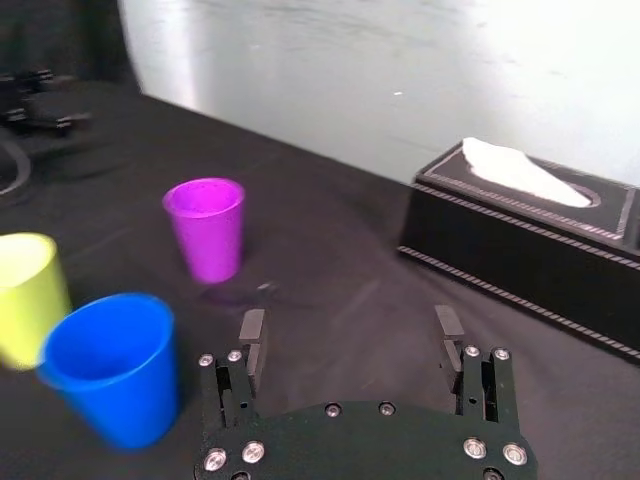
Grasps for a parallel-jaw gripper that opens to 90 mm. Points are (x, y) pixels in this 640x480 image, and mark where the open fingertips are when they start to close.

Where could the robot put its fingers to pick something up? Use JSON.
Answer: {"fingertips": [[160, 229], [255, 218]]}

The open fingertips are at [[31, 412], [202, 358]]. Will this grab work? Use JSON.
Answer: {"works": true}

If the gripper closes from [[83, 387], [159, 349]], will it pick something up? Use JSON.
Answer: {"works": false, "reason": "too_narrow"}

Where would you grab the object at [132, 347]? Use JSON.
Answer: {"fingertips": [[37, 407], [193, 335]]}

